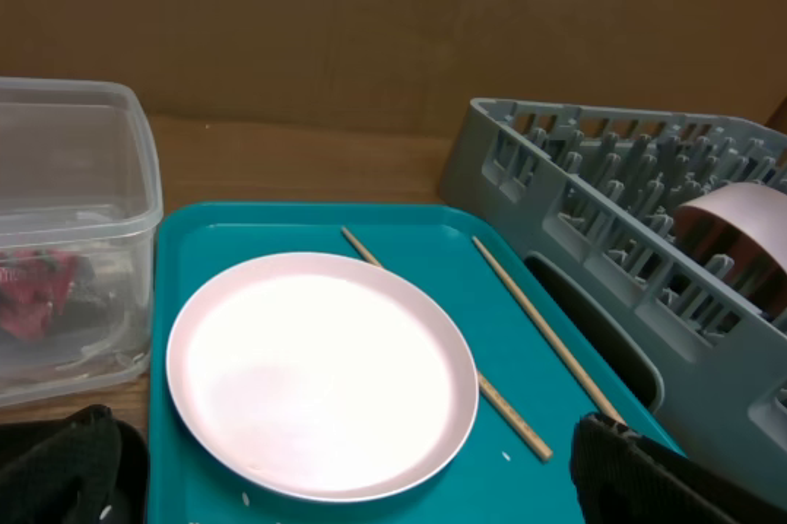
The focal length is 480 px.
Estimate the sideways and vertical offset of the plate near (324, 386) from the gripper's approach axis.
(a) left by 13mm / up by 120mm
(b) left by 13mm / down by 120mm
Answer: b
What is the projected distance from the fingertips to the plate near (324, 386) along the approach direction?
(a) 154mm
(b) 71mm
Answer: a
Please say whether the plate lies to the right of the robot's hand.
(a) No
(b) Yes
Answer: a
